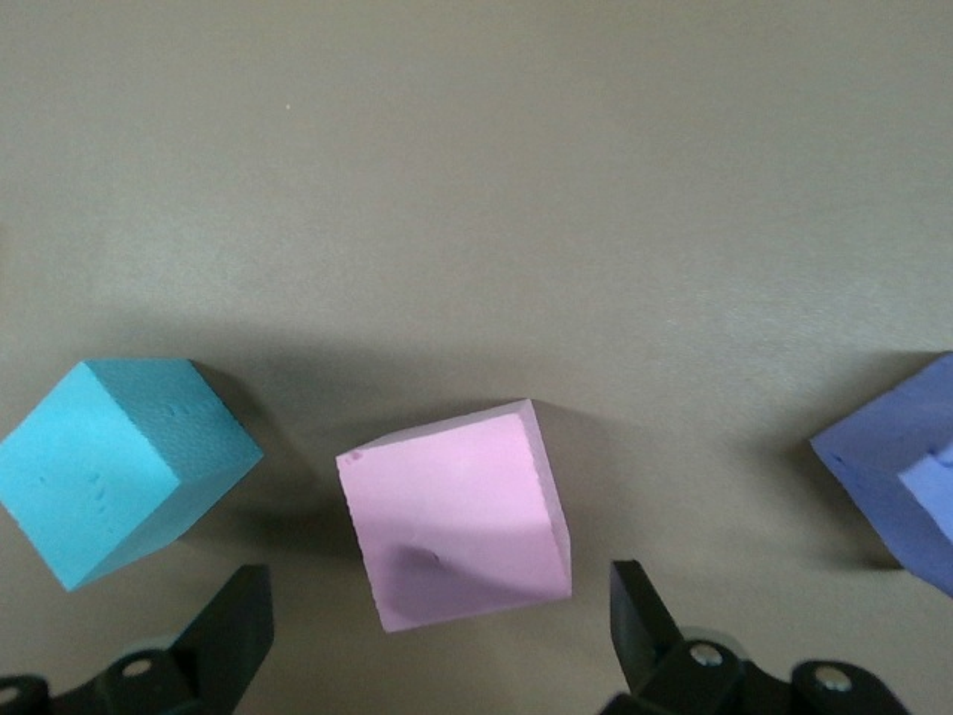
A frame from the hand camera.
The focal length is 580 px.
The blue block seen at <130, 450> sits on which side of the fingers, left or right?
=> Easy: left.
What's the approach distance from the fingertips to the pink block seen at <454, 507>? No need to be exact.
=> It's 2 cm.
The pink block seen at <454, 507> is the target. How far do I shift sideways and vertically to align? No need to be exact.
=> The move is 0 cm right and 1 cm up.
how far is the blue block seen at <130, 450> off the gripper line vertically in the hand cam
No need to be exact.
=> Looks like 2 cm up.
